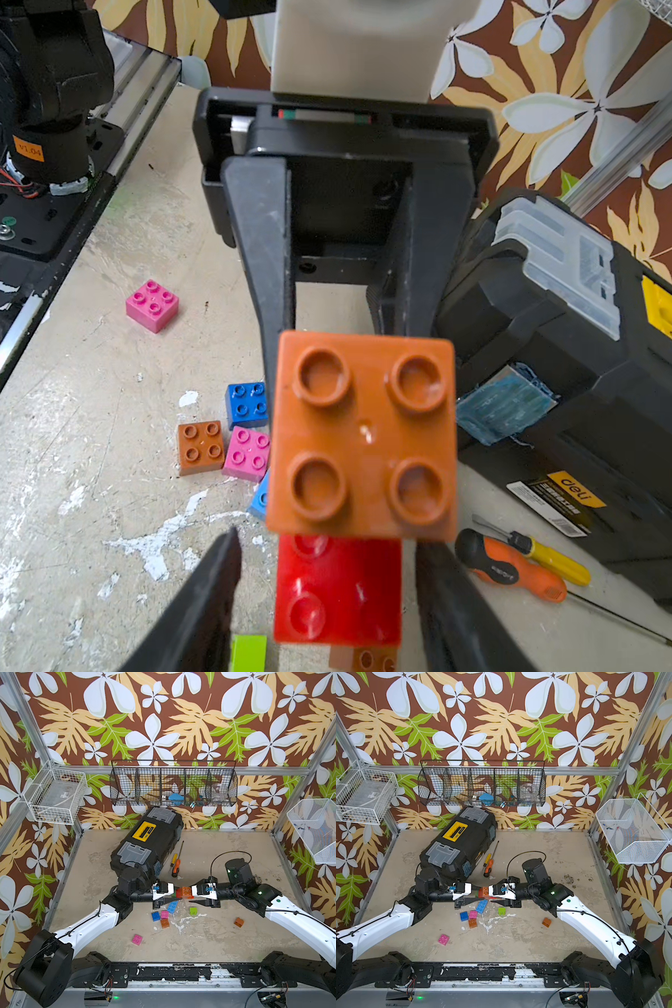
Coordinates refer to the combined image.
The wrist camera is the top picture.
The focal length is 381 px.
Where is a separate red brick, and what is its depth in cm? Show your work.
Location: (336, 590)
Edge pixels: (276, 589), (401, 594)
Apparent span = sqrt((401 - 276)^2 + (594 - 589)^2) = 125 px
True span ≈ 2.9 cm
Distance = focal length * true span / apparent span = 381 * 2.9 / 125 = 8.8 cm
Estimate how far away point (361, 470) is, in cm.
6.4
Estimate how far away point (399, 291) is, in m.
0.115
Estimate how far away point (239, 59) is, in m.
0.567
